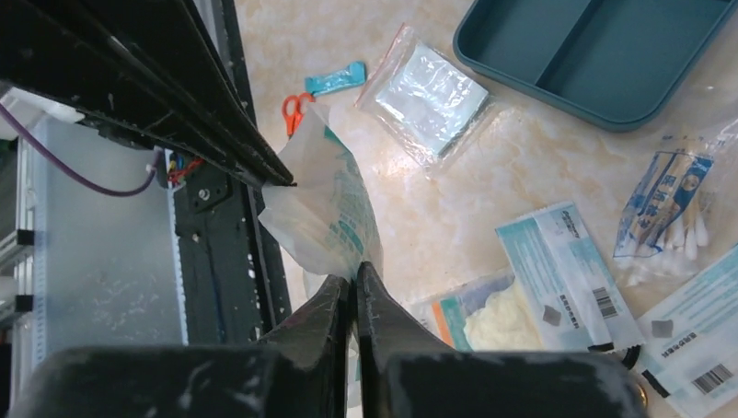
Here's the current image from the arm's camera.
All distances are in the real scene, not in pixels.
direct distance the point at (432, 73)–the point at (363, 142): 3.5 in.
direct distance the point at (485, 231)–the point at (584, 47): 6.1 in.
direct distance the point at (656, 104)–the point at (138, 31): 11.1 in.
